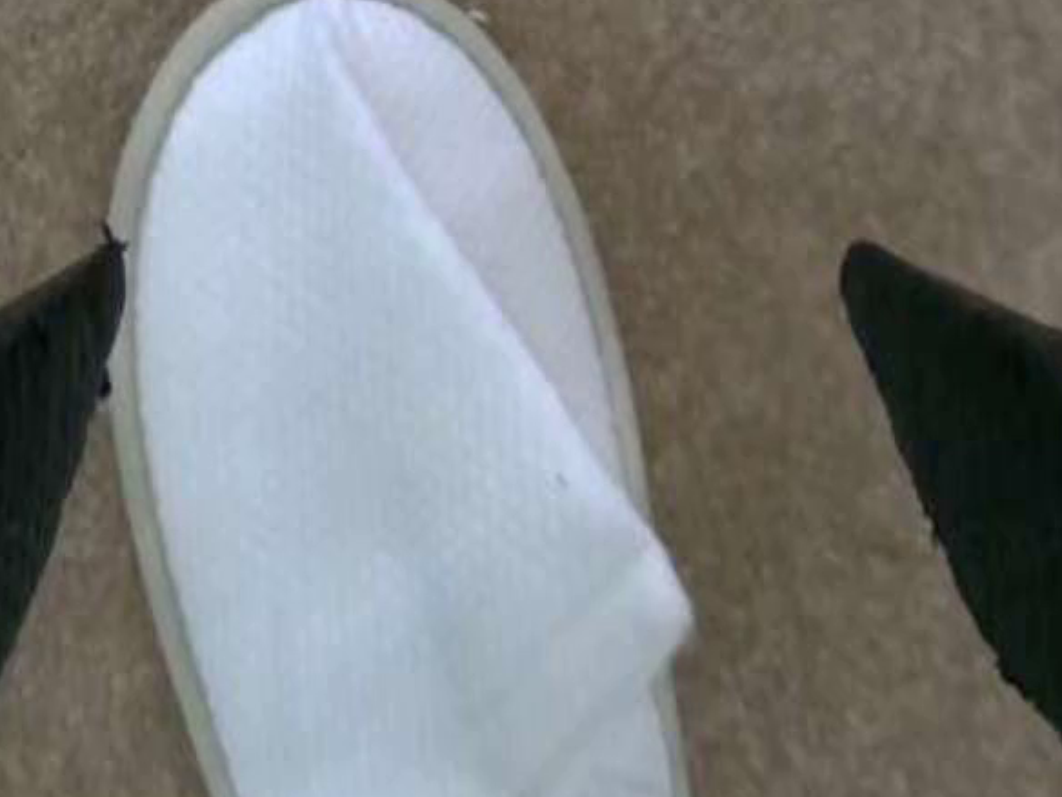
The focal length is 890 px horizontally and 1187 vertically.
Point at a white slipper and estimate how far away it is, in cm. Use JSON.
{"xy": [362, 259], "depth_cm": 21.3}
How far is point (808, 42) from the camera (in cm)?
24.4
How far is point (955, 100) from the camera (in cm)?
24.7
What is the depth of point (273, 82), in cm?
21.9
